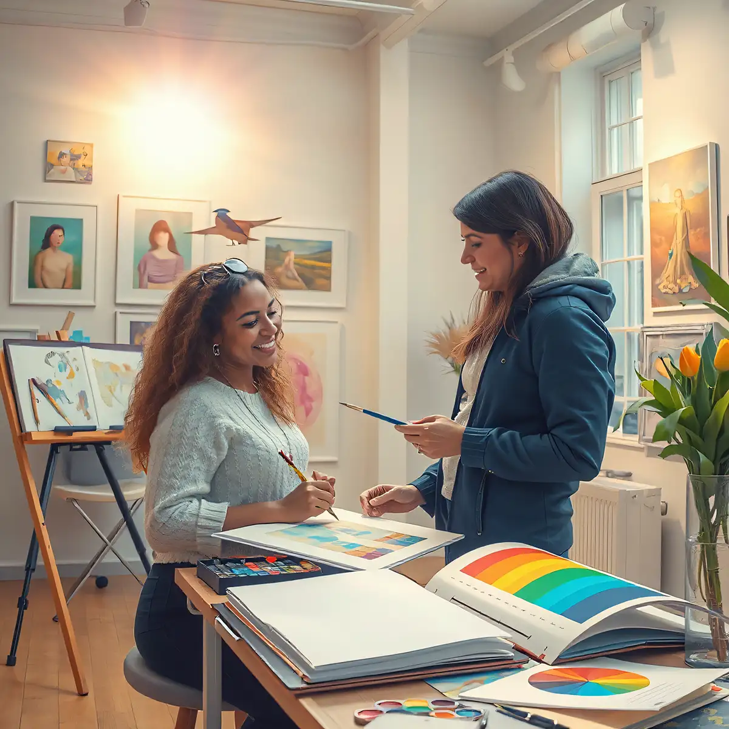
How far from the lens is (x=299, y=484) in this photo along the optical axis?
1.84 meters

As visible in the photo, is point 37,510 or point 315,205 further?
point 315,205

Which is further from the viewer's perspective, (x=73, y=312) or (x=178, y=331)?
(x=73, y=312)

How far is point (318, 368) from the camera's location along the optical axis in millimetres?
5312

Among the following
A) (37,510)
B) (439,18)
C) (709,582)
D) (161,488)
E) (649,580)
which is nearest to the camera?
(709,582)

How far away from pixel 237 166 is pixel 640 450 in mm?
3020

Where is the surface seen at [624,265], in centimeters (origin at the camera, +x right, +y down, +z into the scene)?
(149, -57, 463)

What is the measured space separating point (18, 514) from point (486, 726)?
4.62m

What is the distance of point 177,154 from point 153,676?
408cm

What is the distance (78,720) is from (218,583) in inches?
83.9

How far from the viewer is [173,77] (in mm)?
5102

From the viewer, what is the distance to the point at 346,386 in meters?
5.39

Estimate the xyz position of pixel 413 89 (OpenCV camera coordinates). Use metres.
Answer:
(0.33, -1.87, 5.48)

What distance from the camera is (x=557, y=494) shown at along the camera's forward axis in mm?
1588

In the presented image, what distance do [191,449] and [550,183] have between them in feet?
12.3

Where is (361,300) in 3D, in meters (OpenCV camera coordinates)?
(-0.02, -0.43, 5.43)

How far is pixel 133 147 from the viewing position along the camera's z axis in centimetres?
502

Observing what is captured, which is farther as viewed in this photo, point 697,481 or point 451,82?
point 451,82

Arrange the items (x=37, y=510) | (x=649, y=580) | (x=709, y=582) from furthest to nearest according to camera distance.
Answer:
(x=649, y=580)
(x=37, y=510)
(x=709, y=582)

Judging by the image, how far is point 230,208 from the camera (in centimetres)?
520

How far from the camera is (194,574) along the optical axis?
1.34 meters

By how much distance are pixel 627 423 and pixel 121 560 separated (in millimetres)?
2814

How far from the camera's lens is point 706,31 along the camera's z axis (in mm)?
3656
